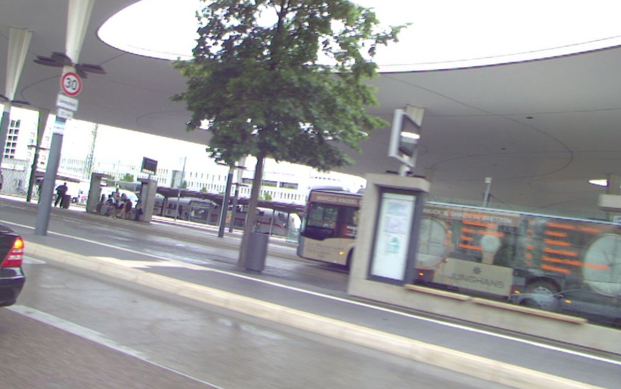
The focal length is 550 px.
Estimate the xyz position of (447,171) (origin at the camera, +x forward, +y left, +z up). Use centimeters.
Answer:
(3861, -935, 146)

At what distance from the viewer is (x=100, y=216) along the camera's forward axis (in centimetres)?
3100

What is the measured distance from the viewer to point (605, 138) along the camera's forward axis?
23819 mm

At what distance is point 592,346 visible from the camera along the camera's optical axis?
9329 millimetres

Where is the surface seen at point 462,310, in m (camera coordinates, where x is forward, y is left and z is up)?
(10.36, -2.81, -2.07)

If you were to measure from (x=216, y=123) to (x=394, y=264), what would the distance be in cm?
566

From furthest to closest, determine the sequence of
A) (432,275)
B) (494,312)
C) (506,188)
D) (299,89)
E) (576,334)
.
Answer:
(506,188) > (432,275) > (299,89) > (494,312) > (576,334)

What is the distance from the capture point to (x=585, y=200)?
135 ft

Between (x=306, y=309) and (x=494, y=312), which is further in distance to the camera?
(x=494, y=312)

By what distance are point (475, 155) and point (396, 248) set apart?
70.7 feet

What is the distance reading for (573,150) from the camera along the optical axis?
1060 inches

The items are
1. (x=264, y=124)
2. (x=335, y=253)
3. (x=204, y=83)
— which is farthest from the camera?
(x=335, y=253)

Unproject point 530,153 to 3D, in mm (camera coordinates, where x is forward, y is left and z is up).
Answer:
(29083, -11227, 1969)

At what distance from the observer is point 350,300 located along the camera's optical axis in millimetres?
10938

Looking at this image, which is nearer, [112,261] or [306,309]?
[306,309]

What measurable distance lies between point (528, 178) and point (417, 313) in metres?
28.1

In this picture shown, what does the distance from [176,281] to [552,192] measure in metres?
36.6

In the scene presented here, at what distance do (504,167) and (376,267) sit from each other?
24563 mm

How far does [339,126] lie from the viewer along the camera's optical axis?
1440 cm

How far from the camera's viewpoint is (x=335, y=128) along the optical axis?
1335 cm

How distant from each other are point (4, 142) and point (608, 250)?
21.2 m

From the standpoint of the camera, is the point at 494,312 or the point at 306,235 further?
the point at 306,235

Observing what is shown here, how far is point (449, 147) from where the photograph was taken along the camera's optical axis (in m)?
30.4
